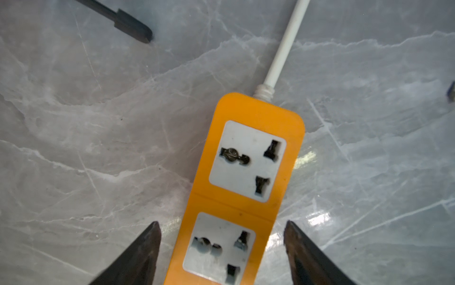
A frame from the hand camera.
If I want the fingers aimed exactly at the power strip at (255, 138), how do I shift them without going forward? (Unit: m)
right: 0.017, then up: 0.050
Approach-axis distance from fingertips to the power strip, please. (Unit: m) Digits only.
0.014
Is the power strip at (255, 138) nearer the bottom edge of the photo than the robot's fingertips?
no
